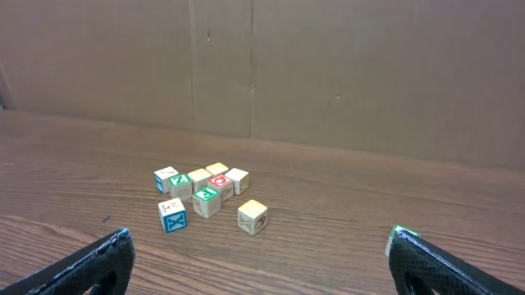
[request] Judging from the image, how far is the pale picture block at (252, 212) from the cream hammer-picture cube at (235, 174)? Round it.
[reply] 4 inches
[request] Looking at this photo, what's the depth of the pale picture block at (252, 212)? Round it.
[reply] 14 inches
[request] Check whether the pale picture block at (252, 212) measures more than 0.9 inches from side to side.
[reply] yes
